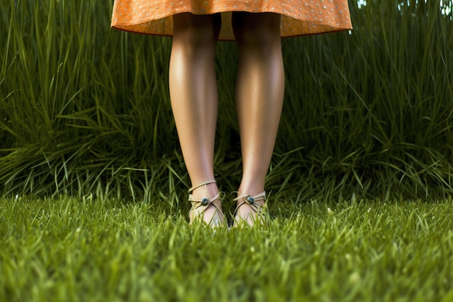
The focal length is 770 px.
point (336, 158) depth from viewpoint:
206.4 cm
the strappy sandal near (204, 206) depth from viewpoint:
163.0 cm
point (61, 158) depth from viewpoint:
206.9 cm
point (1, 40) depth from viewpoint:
214.4 cm
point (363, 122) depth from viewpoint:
204.2 cm
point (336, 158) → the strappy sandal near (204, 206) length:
56.0 cm
